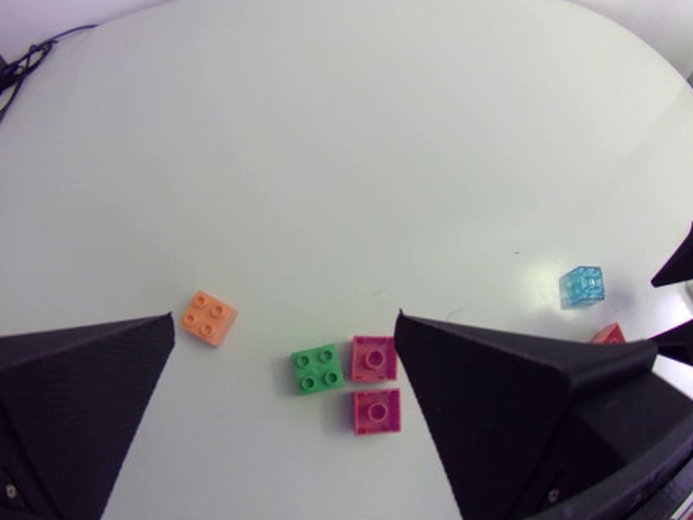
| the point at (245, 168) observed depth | 0.309 m |
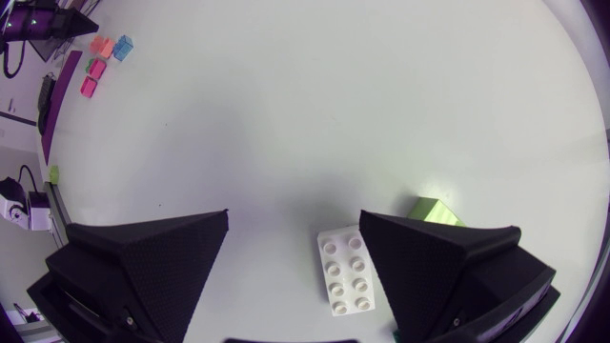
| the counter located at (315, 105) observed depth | 0.163 m |
